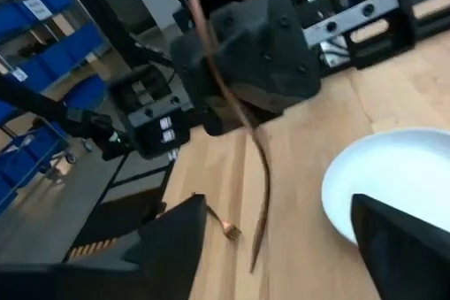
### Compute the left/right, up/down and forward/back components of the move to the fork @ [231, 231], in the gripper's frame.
1.8 in to the left, 8.1 in down and 10.6 in forward

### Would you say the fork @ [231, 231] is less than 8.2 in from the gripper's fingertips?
nope

